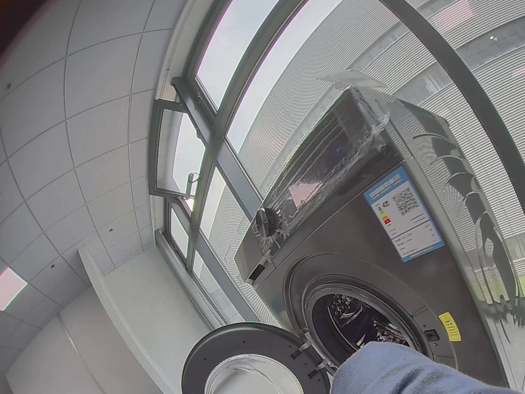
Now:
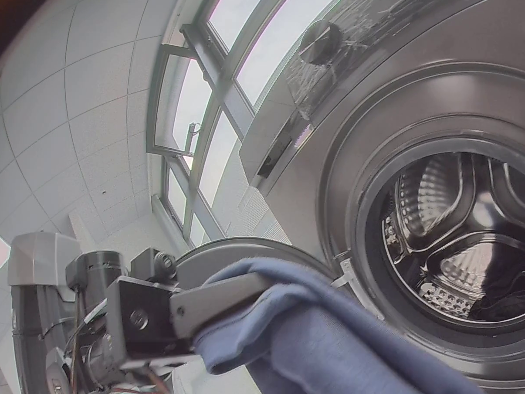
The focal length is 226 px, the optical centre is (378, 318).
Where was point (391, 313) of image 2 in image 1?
[333, 359]
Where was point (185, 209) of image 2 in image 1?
[188, 245]
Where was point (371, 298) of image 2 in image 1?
[324, 353]
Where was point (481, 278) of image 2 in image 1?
hidden
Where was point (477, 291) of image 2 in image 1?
hidden
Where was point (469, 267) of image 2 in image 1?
hidden
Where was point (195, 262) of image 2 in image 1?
[217, 340]
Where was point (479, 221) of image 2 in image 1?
hidden
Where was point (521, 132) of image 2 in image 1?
[367, 288]
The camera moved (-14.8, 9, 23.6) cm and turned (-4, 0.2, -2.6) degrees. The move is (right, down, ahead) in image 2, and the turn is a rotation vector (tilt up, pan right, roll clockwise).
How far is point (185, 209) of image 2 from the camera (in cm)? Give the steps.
Same point in image 1: (188, 245)
Lens distortion: too large to triangulate
Depth by eye ≈ 225.1 cm
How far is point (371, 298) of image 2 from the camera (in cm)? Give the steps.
Same point in image 1: (324, 353)
Lens distortion: small
Corrected for the turn = (324, 353) rotated by (4, -0.2, 2.6) degrees = (322, 335)
Disparity in x = 322 - 371 = -49 px
Pixels from centre = 322 - 378 = -56 px
Depth = (focal length × move right - pixels from centre × move ahead) / disparity = (226 × (-14.8) - (-56) × 23.6) / (-49) = (-3344.8 - (-1321.6)) / (-49) = -2023.2 / (-49) = 41.3 cm
